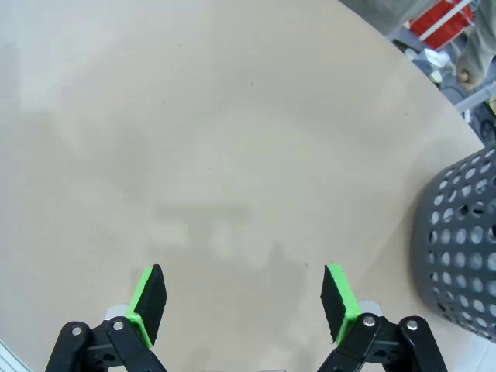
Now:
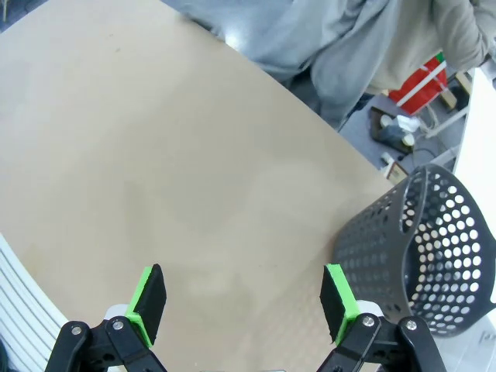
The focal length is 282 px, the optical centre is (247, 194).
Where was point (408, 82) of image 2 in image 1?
[431, 14]
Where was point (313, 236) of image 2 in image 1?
[386, 207]
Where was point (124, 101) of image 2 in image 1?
[70, 23]
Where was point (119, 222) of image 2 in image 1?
[64, 213]
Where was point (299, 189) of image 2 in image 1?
[361, 130]
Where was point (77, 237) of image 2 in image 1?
[10, 245]
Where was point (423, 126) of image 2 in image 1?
[449, 63]
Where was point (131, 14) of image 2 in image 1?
out of view
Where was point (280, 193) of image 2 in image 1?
[333, 137]
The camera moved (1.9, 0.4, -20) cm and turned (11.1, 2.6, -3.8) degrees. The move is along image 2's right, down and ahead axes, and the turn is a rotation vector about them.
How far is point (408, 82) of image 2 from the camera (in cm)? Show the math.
In image 1: (431, 14)
Lens distortion: too large to triangulate
Estimated depth ≈ 175.7 cm
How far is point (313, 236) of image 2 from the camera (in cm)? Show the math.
In image 1: (386, 207)
Lens distortion: too large to triangulate
Estimated depth ≈ 47.4 cm
